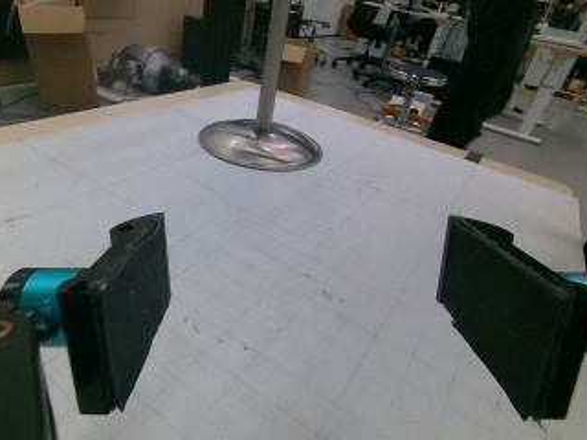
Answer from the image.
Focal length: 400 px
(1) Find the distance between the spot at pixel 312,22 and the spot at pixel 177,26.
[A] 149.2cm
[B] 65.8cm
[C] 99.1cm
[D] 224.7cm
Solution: A
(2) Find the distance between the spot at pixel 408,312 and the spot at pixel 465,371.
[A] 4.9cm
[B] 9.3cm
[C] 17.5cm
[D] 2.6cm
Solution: A
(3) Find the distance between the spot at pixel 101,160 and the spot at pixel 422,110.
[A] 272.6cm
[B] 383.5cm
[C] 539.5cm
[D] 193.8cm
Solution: A
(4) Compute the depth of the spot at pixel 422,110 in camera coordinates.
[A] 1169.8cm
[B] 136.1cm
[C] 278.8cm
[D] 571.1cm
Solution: C
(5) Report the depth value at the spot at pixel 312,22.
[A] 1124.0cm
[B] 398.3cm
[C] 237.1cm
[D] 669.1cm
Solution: B
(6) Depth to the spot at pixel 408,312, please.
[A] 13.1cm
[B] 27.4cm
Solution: B
